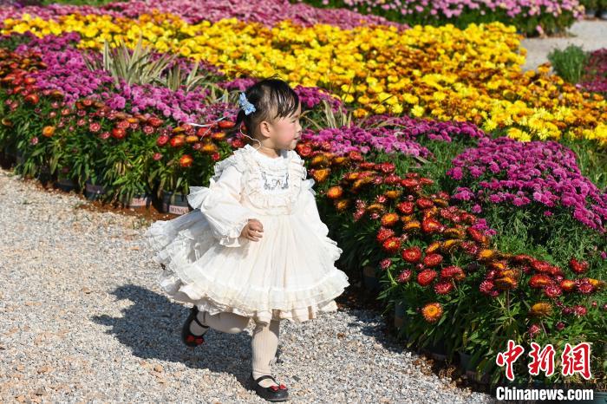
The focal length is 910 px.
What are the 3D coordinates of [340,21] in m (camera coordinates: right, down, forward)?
(0.45, -2.20, 11.12)

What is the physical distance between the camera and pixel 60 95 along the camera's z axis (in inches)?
255

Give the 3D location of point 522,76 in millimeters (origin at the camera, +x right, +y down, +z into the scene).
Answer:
(1986, -1137, 8273)

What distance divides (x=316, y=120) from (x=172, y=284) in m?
3.02

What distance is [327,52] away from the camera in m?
8.73

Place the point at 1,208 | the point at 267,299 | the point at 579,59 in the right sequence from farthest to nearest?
the point at 579,59 > the point at 1,208 > the point at 267,299

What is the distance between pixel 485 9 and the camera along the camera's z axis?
12.8 metres

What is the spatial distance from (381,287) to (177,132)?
1.86 m

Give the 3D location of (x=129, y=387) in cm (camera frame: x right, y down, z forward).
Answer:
(-73, 77, 381)

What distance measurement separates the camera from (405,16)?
1248cm

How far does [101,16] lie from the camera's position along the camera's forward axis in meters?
9.65

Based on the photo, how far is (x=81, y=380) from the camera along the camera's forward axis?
3814mm

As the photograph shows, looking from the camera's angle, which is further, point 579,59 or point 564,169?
point 579,59

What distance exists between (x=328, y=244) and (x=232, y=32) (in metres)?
5.71

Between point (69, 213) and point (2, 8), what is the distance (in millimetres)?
5442

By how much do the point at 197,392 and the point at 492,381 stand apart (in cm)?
127

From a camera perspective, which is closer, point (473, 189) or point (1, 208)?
point (473, 189)

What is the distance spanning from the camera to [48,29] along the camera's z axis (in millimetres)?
9016

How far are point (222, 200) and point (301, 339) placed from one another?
3.78 feet

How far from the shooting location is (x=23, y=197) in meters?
6.44

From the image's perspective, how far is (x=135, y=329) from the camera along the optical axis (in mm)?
4430

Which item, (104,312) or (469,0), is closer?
(104,312)

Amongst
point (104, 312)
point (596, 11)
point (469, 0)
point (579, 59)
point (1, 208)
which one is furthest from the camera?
point (596, 11)
